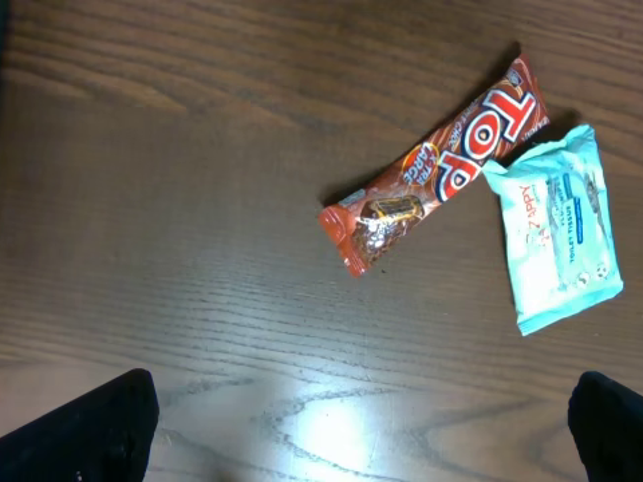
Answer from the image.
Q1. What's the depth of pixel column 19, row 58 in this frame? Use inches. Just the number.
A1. 11.4

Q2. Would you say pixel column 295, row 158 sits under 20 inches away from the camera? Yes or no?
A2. Yes

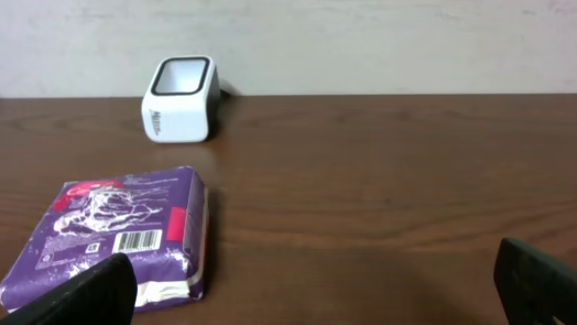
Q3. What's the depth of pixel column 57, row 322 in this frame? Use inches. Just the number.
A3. 2.8

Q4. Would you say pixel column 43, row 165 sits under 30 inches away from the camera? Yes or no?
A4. Yes

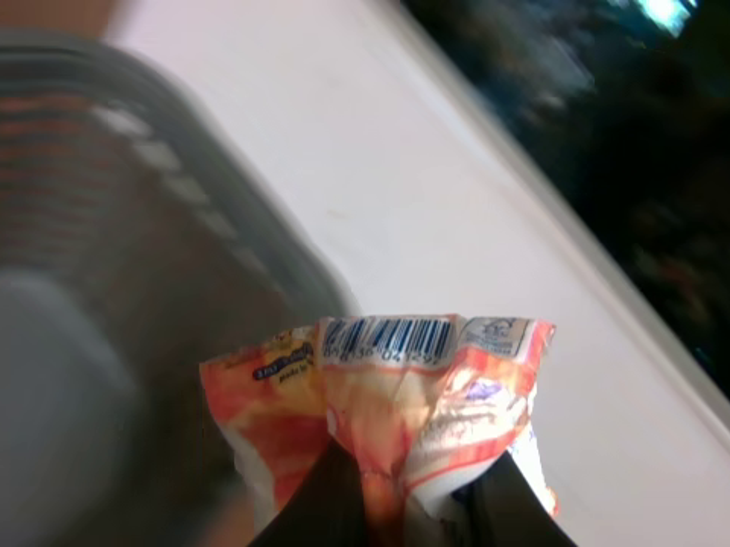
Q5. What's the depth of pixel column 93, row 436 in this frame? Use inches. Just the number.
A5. 17.8

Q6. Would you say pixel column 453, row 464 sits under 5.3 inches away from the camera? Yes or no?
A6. Yes

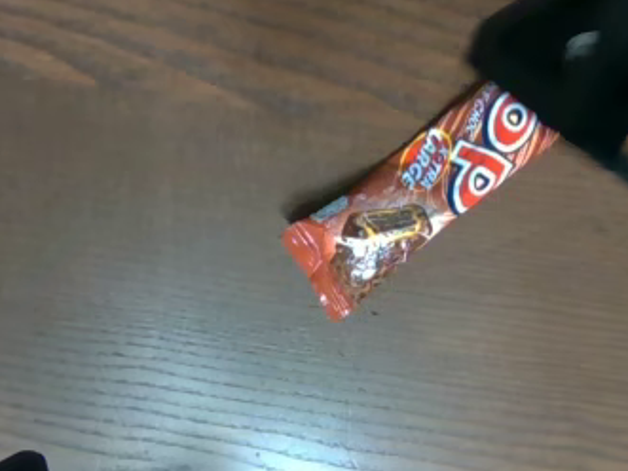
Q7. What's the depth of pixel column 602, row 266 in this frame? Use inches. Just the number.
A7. 12.4

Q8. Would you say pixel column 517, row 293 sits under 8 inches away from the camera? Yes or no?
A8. No

